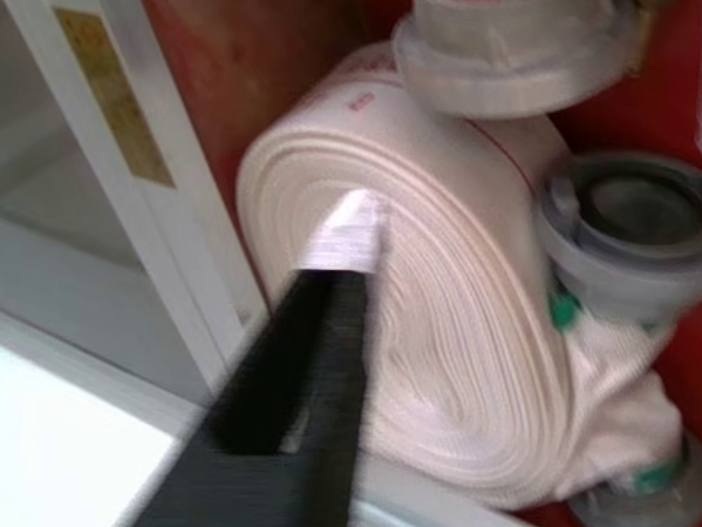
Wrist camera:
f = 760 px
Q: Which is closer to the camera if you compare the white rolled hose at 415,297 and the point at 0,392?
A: white rolled hose at 415,297
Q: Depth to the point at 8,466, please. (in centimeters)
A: 77.0
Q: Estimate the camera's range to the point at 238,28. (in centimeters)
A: 41.4
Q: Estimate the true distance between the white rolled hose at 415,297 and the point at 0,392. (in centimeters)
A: 60.4
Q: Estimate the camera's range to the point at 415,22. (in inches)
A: 12.3
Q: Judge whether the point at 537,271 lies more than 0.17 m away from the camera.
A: Yes.
